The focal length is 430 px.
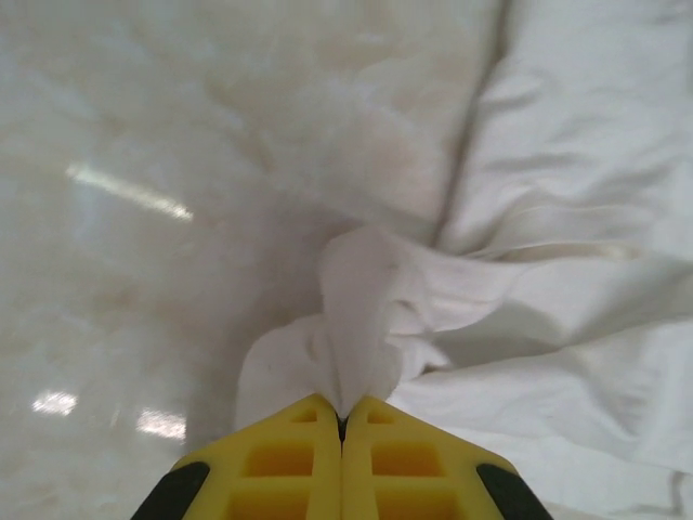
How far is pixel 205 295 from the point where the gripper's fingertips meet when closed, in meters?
0.143

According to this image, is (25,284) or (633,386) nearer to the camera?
(25,284)

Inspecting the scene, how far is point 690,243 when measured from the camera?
28.3cm

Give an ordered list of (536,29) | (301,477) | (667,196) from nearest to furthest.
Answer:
(301,477) < (536,29) < (667,196)

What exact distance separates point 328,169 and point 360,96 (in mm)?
42

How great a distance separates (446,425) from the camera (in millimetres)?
249

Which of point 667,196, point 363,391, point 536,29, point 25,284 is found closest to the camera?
point 363,391

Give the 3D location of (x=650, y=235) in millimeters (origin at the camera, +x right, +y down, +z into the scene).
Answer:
(197, -18, 266)

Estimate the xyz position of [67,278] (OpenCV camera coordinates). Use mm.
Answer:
(-128, 7, 199)

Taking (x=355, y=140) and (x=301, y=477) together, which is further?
(x=355, y=140)

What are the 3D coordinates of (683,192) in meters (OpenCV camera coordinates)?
(0.223, -0.046, 0.273)

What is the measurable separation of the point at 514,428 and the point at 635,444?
0.084 meters

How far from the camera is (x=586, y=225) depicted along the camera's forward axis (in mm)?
253

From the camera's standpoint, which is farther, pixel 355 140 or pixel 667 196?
pixel 667 196

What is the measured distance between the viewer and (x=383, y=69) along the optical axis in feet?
0.744

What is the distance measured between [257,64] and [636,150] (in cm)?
23.0

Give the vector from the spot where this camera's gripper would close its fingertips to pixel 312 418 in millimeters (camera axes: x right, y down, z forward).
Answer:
(-6, -4, -12)

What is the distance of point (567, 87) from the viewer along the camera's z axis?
24.2 cm

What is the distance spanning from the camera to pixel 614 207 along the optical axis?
0.257 meters

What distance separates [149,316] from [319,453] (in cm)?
17.0

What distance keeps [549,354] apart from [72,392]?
0.876 ft

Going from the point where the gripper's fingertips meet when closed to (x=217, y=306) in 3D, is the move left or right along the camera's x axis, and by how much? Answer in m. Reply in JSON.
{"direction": "left", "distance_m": 0.064}

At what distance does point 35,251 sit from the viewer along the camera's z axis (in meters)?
0.194

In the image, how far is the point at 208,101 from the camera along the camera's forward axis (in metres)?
0.206

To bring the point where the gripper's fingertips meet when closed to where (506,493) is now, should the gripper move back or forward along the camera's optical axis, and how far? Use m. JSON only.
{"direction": "back", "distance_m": 0.037}

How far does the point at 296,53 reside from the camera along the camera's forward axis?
0.214m
